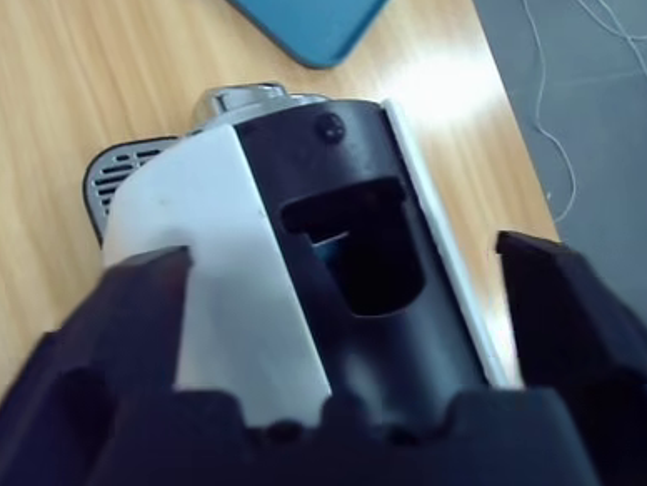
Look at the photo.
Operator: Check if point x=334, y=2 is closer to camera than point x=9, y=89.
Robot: no
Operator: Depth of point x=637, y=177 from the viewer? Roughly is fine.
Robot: 193 cm
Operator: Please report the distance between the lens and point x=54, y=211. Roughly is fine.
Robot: 30 cm
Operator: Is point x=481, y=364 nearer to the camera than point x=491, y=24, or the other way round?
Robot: point x=481, y=364
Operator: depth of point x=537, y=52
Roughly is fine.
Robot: 180 cm
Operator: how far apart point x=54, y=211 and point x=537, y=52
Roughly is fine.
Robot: 189 cm
